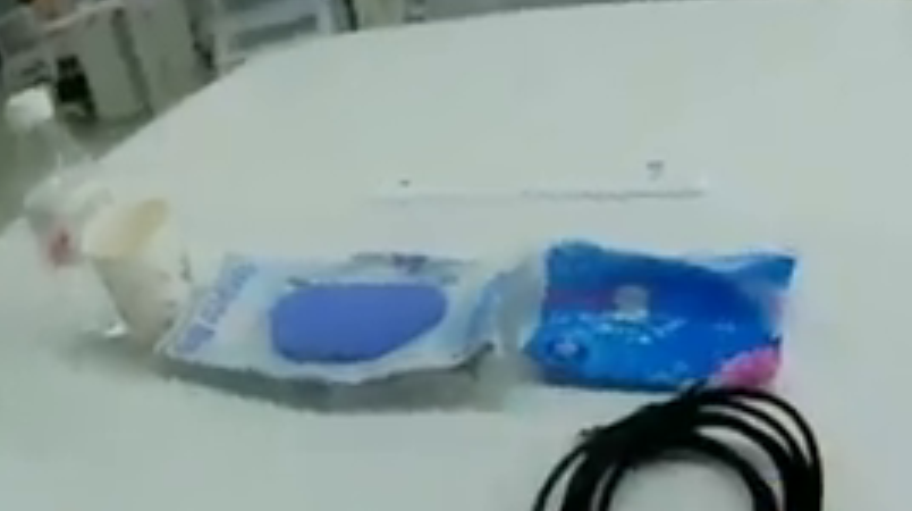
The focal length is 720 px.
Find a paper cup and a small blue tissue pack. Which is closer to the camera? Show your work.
Paper cup: at (131, 246), depth ≈ 40.5 cm
Small blue tissue pack: at (631, 318), depth ≈ 34.9 cm
Compare the depths: 34.9 < 40.5
Answer: small blue tissue pack
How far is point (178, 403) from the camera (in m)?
0.38
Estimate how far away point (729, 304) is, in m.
0.33
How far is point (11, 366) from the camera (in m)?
0.46
